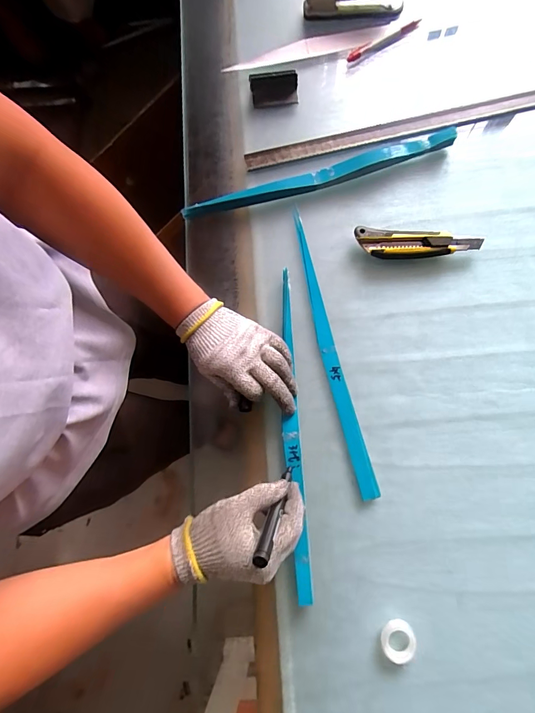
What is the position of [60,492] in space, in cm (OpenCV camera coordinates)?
(-22.2, 14.5, 42.3)

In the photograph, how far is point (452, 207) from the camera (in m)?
0.46

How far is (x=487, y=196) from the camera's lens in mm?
461

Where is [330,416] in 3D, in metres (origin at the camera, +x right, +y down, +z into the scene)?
(0.082, 0.073, 0.455)

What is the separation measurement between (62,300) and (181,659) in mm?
1260

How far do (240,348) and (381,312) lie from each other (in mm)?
194

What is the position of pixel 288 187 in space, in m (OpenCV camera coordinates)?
(0.031, -0.231, 0.470)

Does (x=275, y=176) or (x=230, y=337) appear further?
(x=275, y=176)

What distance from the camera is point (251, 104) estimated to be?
50.6 cm

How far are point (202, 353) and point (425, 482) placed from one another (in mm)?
310

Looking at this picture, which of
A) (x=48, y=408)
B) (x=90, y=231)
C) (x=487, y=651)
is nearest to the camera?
(x=48, y=408)

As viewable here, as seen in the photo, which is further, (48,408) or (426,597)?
(426,597)

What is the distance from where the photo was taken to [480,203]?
46.1cm

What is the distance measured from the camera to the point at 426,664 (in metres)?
0.41

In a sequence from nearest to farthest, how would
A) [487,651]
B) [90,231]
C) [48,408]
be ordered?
[48,408]
[90,231]
[487,651]

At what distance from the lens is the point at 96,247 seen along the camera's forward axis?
0.36 metres

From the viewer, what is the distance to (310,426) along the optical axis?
46.0 cm

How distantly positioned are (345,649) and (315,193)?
1.831ft

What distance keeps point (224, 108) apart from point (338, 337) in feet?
1.23

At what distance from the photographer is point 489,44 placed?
62.8 centimetres

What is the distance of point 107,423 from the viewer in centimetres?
42.8

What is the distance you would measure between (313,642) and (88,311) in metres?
0.45

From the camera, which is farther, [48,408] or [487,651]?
[487,651]
